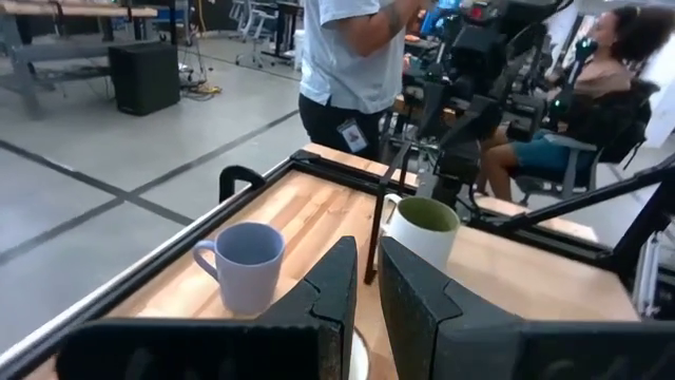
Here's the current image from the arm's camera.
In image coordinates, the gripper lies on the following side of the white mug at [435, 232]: left.
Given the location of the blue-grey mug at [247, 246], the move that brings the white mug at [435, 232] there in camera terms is 0.258 m left, 0.020 m down and 0.012 m forward.
